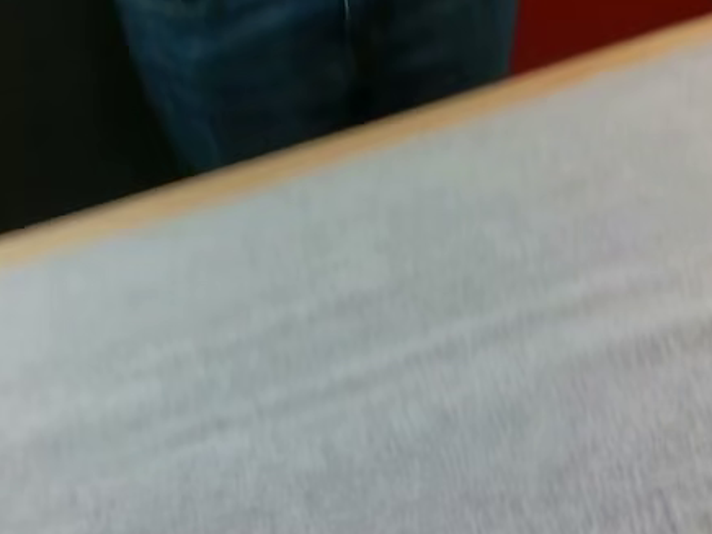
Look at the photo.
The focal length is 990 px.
1. Distance, point 412,412 to point 497,533?
A) 3.6 inches B) 2.0 inches
A
2. Estimate depth: point 497,533.
A) 6.5 inches B) 10.9 inches C) 18.1 inches D) 3.9 inches
C
3. Camera-to-point 232,409 range?
A) 11.0 inches B) 43.6 inches C) 21.9 inches
C
4. How far from the camera would you say point 311,298 is?
A) 12.8 inches B) 24.3 inches C) 6.7 inches
B
5. Estimate the distance that separates point 232,409 and point 270,502.
A) 2.9 inches B) 28.0 inches C) 13.2 inches D) 6.2 inches
A
6. Could you work out the distance between point 72,25 and point 356,516?
A) 38.0 inches B) 16.6 inches C) 57.6 inches D) 25.1 inches
D
7. Is point 412,412 or point 72,25 the nearer one?
A) point 412,412 B) point 72,25
A
8. Where along the depth axis is point 356,516, counting from the camera?
A) 78.0 inches B) 19.0 inches C) 38.5 inches D) 9.4 inches
B
